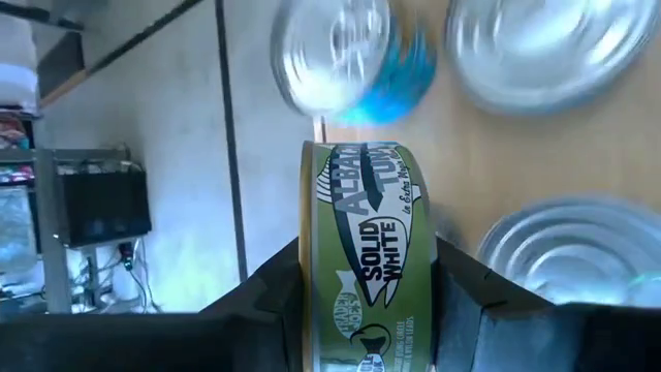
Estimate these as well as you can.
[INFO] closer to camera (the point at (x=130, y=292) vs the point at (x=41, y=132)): The point at (x=130, y=292).
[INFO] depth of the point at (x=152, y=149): 2.3 meters.
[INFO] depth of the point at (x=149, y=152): 2.4 meters.
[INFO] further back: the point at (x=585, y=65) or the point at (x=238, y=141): The point at (x=238, y=141).
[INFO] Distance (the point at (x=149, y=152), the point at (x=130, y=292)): 1.2 meters.
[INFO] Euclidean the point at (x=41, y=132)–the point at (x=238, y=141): 3.6 meters.
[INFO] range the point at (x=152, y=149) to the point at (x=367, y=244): 2.6 meters.
